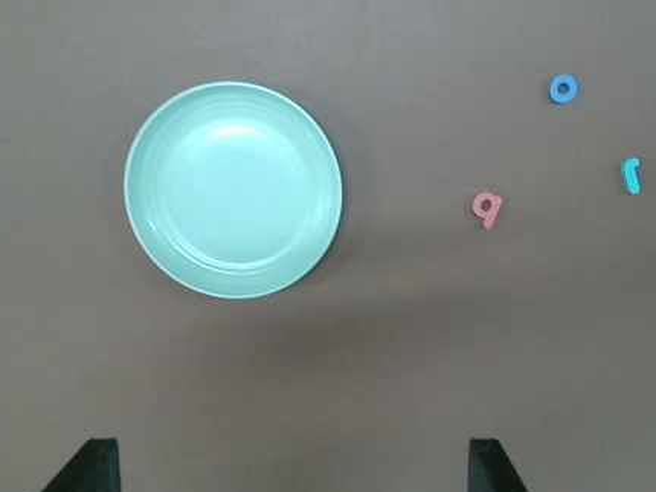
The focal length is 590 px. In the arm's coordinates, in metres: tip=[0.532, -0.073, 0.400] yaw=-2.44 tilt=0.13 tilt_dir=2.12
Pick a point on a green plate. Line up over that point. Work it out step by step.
Green plate: at (232, 190)
Spot straight below the gripper: (330, 202)
Error right in the picture: about -0.092 m
Error up in the picture: about 0.009 m
Picture right, in the arm's axes = (cos(yaw), sin(yaw)) = (cos(-2.44), sin(-2.44)) = (-0.764, -0.645)
Picture up, in the arm's axes = (-sin(yaw), cos(yaw)) = (0.645, -0.764)
Move = error right * picture right + error up * picture up = -0.092 * (-0.764, -0.645) + 0.009 * (0.645, -0.764) = (0.076, 0.052) m
Goal = tip + move = (0.532, -0.073) + (0.076, 0.052) = (0.608, -0.021) m
Length of the move = sqrt(0.076^2 + 0.052^2) = 0.092 m
Lined up before moving (within 0.02 m)? 0.092 >= 0.02, so no
